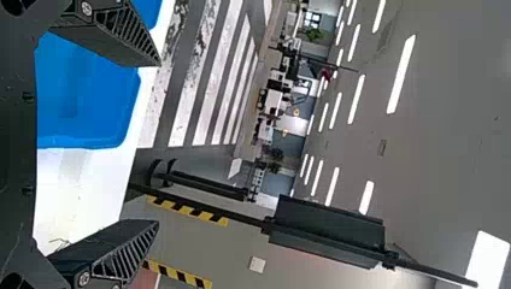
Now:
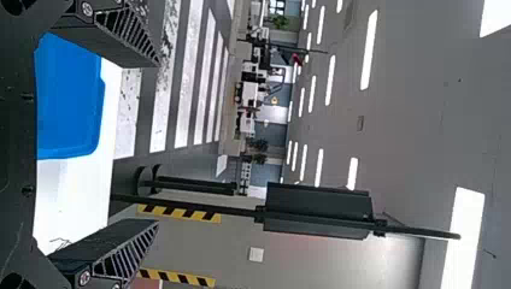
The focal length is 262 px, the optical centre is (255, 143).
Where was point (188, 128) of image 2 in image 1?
[208, 127]
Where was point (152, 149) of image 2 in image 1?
[171, 144]
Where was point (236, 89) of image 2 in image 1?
[260, 96]
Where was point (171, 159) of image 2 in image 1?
[187, 155]
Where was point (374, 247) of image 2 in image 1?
[380, 278]
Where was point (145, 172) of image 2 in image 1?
[160, 165]
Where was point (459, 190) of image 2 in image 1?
[481, 234]
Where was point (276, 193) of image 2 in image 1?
[287, 207]
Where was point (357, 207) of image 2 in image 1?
[368, 235]
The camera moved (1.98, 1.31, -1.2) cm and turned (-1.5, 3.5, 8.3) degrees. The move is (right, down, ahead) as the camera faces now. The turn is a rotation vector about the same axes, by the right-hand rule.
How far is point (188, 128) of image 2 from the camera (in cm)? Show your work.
Same point in image 1: (208, 127)
Lens distortion: small
Corrected for the turn = (208, 127) rotated by (1.5, -3.5, -8.3) degrees = (189, 128)
Shift in x = 189 − 188 = 1 px, too small to triangulate
Depth ≈ 383.4 cm
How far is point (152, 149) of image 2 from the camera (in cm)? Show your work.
Same point in image 1: (171, 144)
Lens distortion: small
Corrected for the turn = (171, 144) rotated by (1.5, -3.5, -8.3) degrees = (154, 151)
Shift in x = 154 − 152 = 2 px, too small to triangulate
Depth ≈ 266.0 cm
